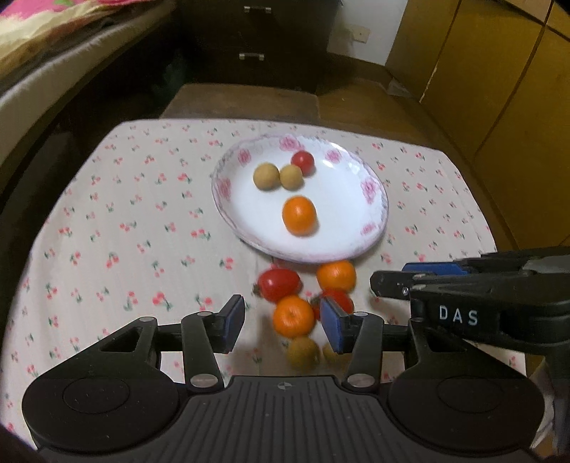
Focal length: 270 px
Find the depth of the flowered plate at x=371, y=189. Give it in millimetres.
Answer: 290
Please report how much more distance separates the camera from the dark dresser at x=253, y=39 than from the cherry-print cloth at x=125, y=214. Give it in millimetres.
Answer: 508
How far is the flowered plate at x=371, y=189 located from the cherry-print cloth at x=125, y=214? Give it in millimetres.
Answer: 276
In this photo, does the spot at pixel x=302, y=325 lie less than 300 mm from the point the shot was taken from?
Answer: yes
